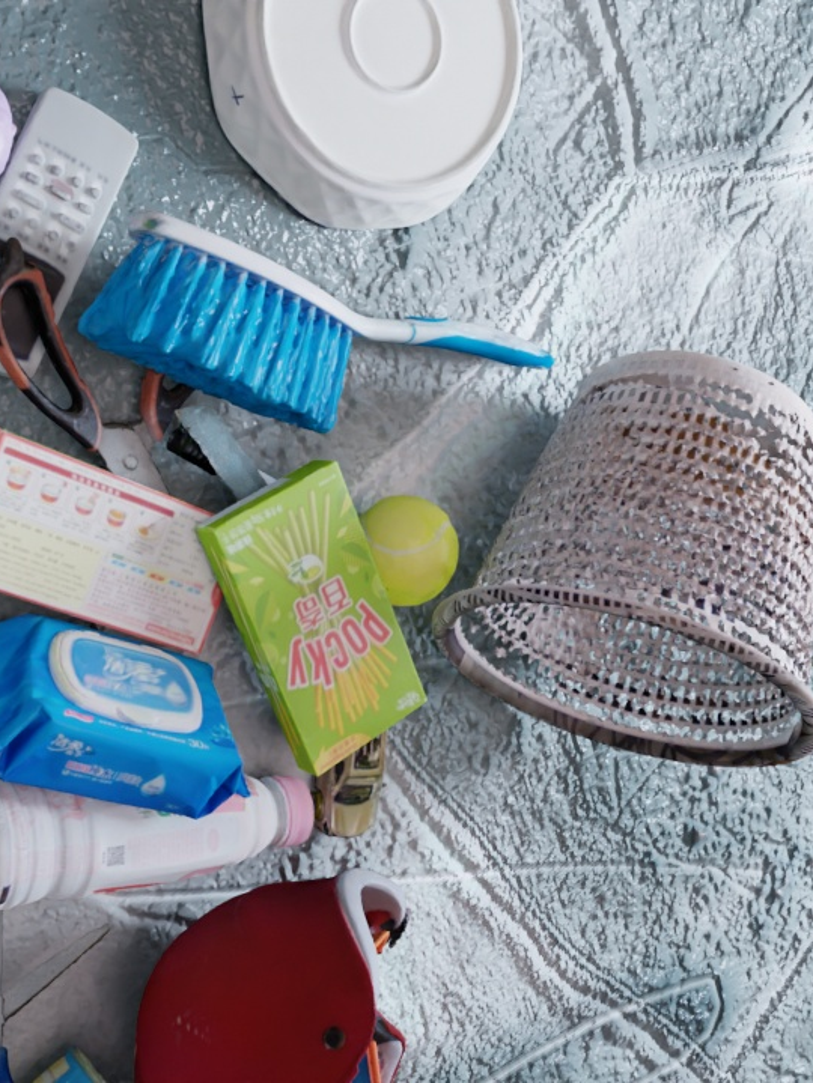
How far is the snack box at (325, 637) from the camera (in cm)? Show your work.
Edges: (263, 488), (369, 742)
Actual size across the line of sight: about 15.2 cm
Apparent size = sqrt((369 - 263)^2 + (742 - 488)^2) = 275 px
Focal length: about 1380 px
Distance = focal length * actual size / apparent size = 1380 * 15.2 / 275 = 76.3 cm
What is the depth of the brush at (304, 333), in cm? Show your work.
Edges: (138, 222), (550, 366)
Actual size across the line of sight: about 24.6 cm
Apparent size = sqrt((550 - 138)^2 + (366 - 222)^2) = 436 px
Distance = focal length * actual size / apparent size = 1380 * 24.6 / 436 = 77.9 cm
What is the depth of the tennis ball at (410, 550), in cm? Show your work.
Edges: (395, 495), (432, 599)
Actual size across the line of sight: about 6.5 cm
Apparent size = sqrt((432 - 395)^2 + (599 - 495)^2) = 110 px
Distance = focal length * actual size / apparent size = 1380 * 6.5 / 110 = 81.5 cm
